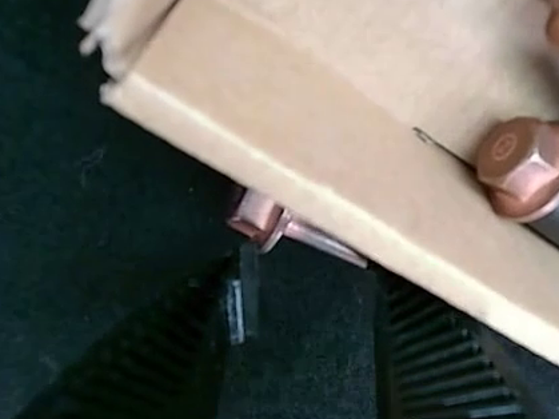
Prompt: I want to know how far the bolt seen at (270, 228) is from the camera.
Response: Roughly 12.8 cm

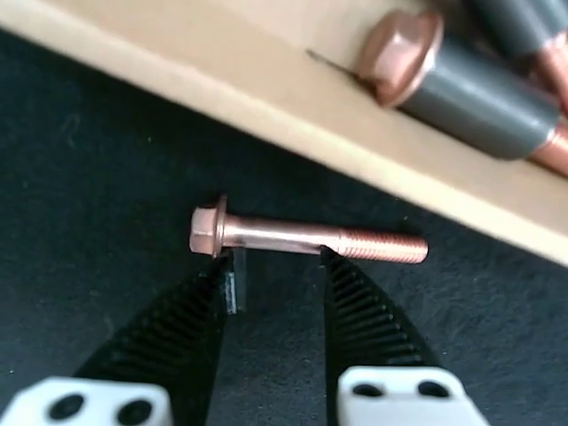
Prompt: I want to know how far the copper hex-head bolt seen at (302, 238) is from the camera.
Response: Roughly 13.4 cm

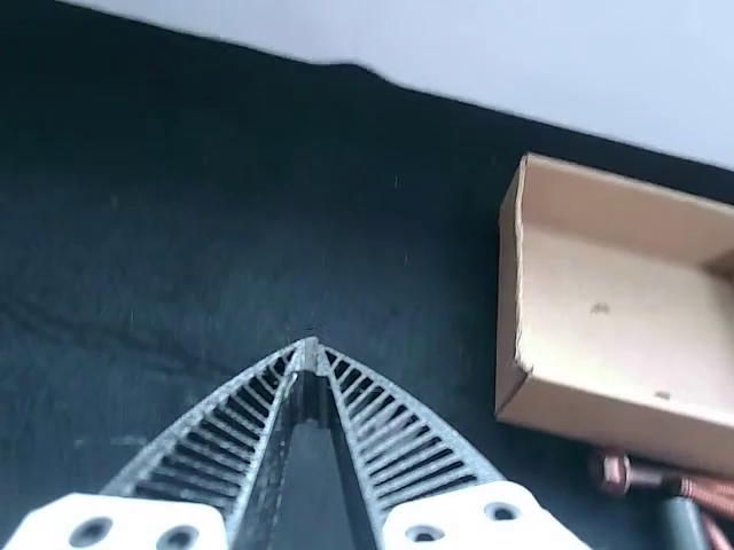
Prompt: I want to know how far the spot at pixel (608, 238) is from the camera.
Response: Roughly 31.0 cm

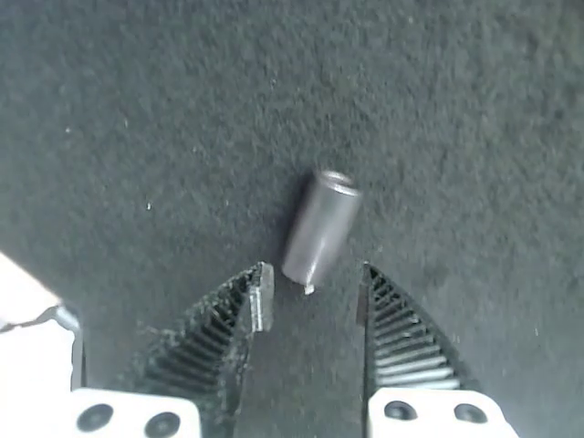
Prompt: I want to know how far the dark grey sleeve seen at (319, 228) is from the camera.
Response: Roughly 13.7 cm

